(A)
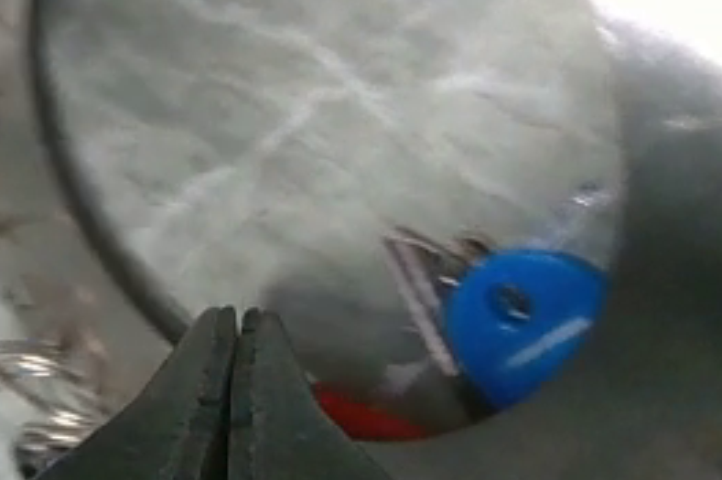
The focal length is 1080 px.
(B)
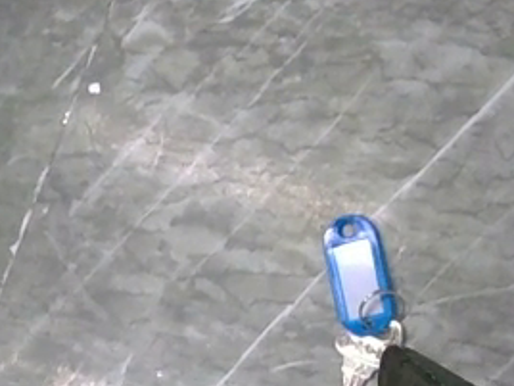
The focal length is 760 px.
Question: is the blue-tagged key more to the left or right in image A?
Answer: right

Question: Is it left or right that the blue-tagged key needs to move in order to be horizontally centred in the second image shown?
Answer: left

